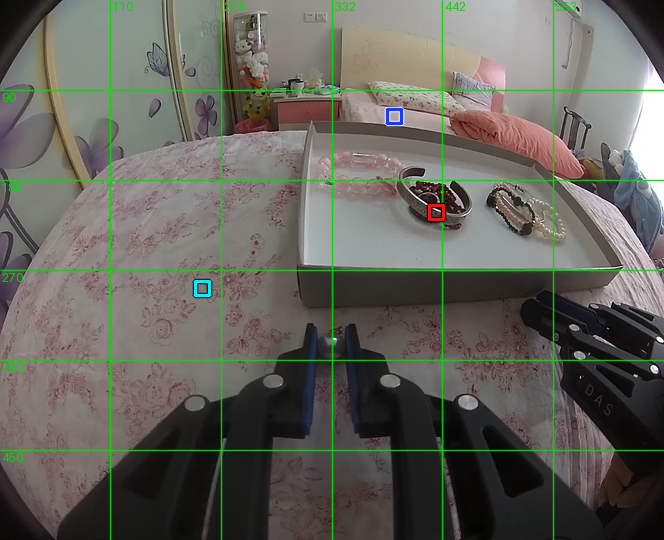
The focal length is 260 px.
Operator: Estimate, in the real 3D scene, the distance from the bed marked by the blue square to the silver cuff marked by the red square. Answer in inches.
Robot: It's about 55 in.
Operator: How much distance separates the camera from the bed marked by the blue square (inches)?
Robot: Roughly 49 in.
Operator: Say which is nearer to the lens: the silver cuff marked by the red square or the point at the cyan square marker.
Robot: That would be the point at the cyan square marker.
